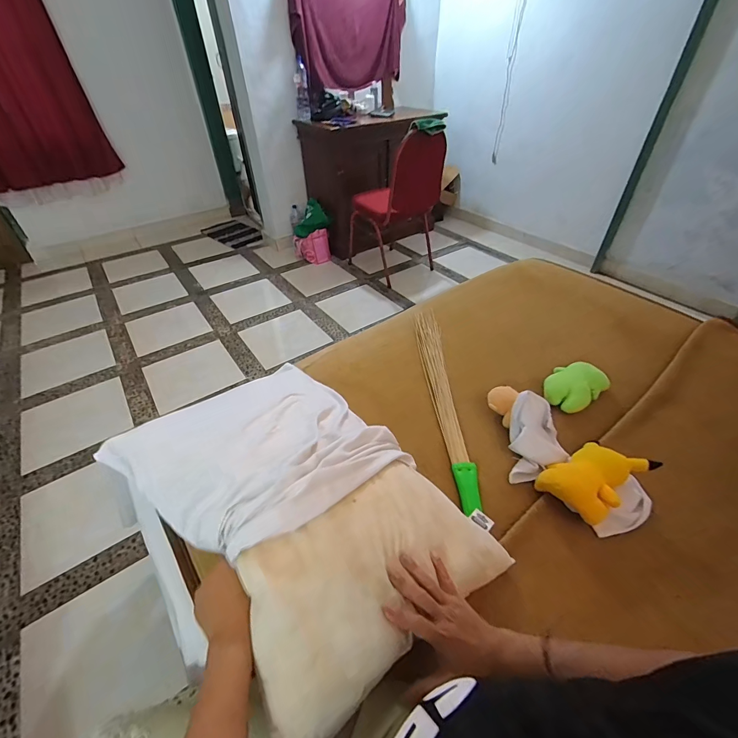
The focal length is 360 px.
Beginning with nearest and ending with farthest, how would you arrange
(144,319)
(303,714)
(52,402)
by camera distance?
(303,714) → (52,402) → (144,319)

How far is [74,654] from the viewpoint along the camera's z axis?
1.004 m

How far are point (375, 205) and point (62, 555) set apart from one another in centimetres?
230.1

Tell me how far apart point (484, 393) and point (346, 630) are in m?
0.638

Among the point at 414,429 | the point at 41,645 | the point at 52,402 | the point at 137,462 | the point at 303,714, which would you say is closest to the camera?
the point at 303,714

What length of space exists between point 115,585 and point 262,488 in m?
0.986

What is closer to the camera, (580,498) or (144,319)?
(580,498)

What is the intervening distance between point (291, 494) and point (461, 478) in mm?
392

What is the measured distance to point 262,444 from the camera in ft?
1.967

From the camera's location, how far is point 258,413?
0.692 m

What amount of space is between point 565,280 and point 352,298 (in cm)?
140.6

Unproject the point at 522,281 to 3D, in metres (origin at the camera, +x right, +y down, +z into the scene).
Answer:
(0.565, -0.324, 1.330)

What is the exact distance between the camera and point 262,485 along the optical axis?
50.4 cm

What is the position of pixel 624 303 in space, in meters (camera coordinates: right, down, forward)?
(0.759, -0.194, 1.071)

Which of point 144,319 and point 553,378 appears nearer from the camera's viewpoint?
point 553,378

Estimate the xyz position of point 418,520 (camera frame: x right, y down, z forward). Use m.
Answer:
(0.076, 0.233, 0.554)

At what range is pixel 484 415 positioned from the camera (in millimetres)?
863

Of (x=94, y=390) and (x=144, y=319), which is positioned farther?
(x=144, y=319)

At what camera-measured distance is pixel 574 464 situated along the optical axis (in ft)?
2.247

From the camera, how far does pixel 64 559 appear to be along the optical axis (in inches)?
46.43

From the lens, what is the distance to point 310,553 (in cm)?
45.4

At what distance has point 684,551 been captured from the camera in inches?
24.96

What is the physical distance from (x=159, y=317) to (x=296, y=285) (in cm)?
92.6
